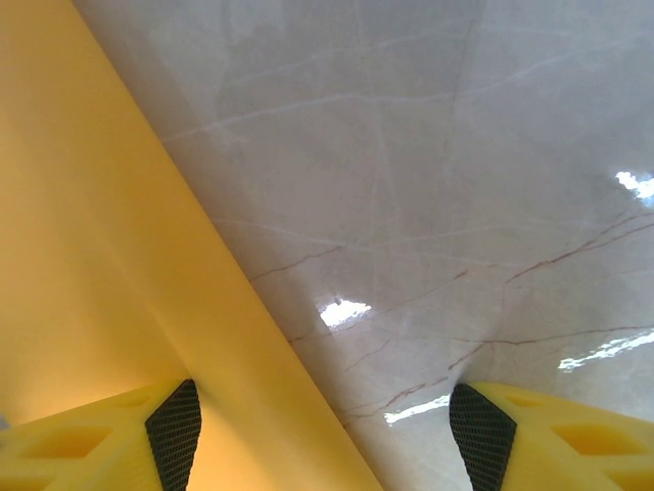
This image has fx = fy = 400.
Q: Tell me if the tabletop at (460, 205) is farther away than point (346, 372). True or false?
A: False.
Q: Point (486, 432) to the tabletop at (460, 205), how far?
A: 4.5 centimetres.
Q: Compute the depth of point (284, 146) in camera coordinates.
A: 6.7 centimetres.
Q: What depth would a depth sensor at the camera report for point (304, 351)?
A: 8.8 centimetres.
Q: In this picture, how far from the camera is point (181, 83)?
A: 6.4 centimetres.
Q: Compute the depth of point (464, 298) in camera coordinates.
A: 7.7 centimetres.
